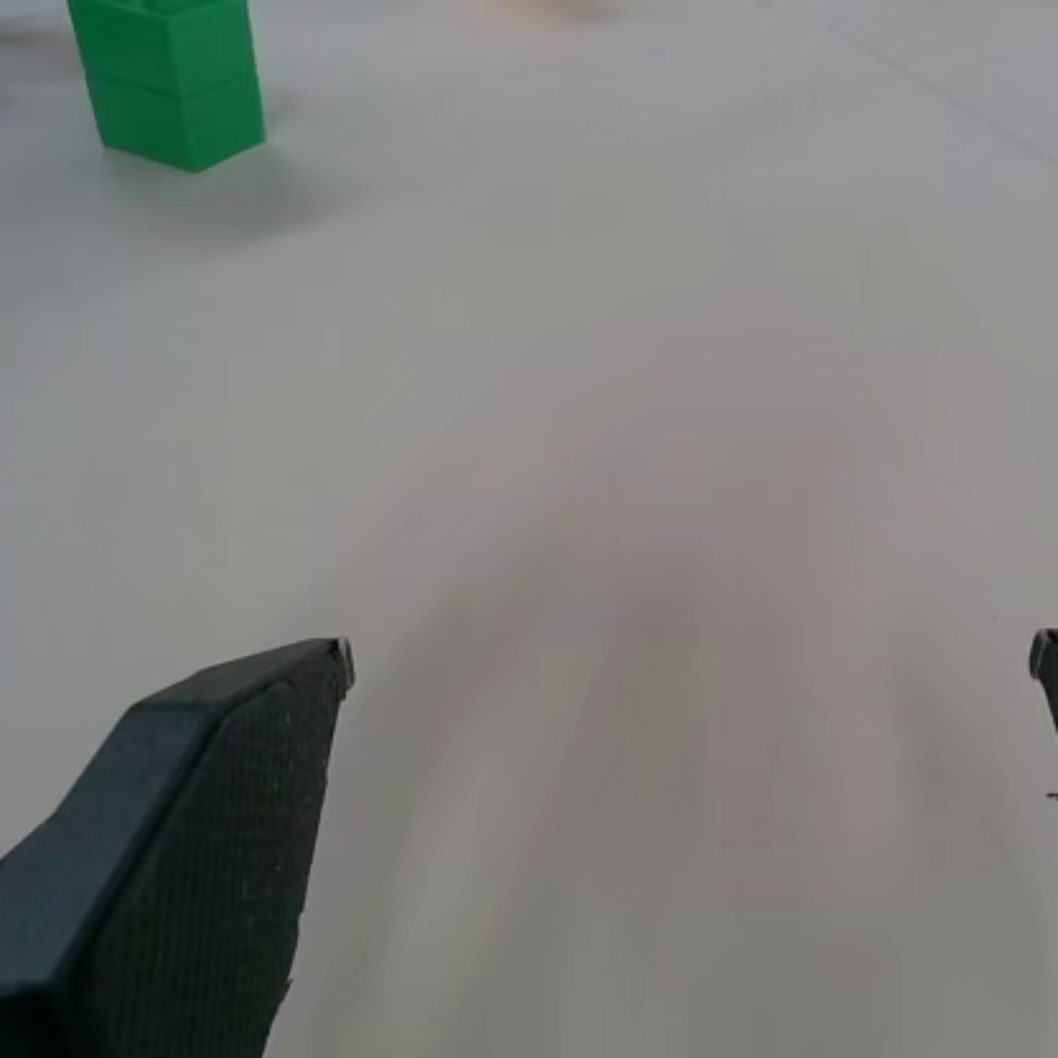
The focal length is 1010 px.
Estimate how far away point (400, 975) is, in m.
0.13
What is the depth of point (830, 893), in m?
0.14
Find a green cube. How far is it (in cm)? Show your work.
Position in the image: (171, 77)
Endpoints: (91, 92), (254, 68)
Span in the image = √((254 - 91)² + (92 - 68)²) = 165 px
Actual span ≈ 4.3 cm
Depth = focal length × actual span / span in the image = 1010 × 4.3 / 165 = 26.3 cm
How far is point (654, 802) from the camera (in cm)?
15.3
